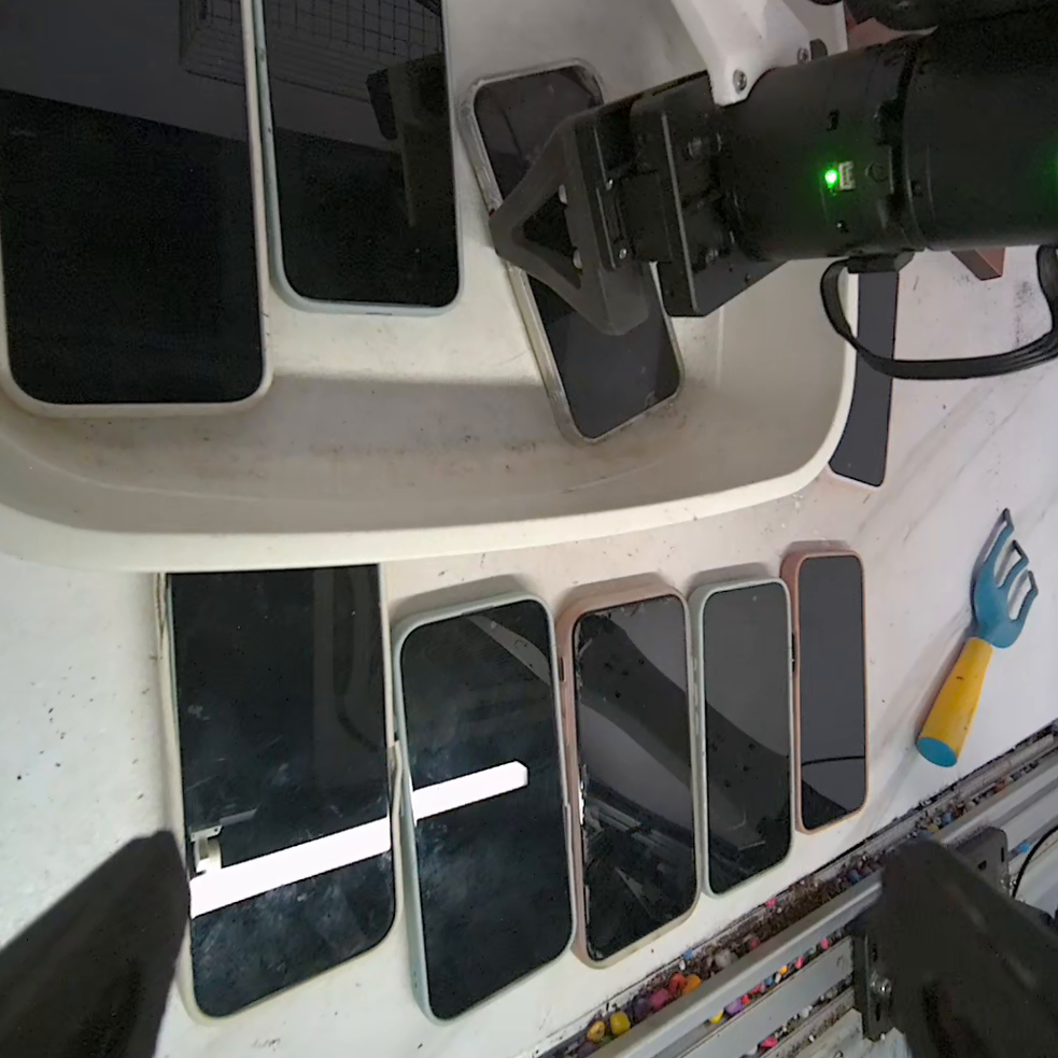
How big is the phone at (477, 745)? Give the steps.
Actual size ≈ 14.9 cm
Edge pixels: (468, 607), (495, 992)
Size in pixels = √((495 - 468)² + (992 - 607)²) = 386 px
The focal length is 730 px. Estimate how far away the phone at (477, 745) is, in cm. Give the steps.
Depth = focal length × actual size / size in pixels = 730 × 14.9 / 386 = 28.2 cm
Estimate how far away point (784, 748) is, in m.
0.412
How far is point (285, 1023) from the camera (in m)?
0.256
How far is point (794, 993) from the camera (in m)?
0.425
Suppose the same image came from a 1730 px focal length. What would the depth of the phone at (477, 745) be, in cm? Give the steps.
Depth = focal length × actual size / size in pixels = 1730 × 14.9 / 386 = 66.8 cm
